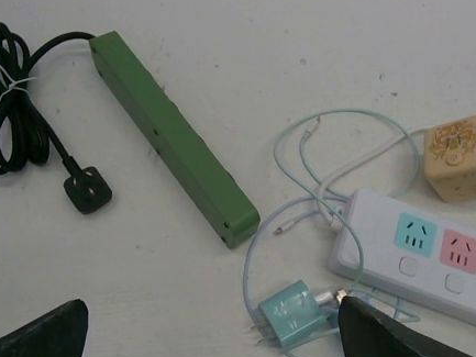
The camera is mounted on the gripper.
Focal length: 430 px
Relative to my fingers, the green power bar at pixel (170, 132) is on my left.
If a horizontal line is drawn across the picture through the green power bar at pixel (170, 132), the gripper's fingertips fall below it.
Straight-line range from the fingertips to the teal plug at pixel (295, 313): 20.5 centimetres.
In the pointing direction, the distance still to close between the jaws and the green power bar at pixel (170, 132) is 23.7 centimetres.
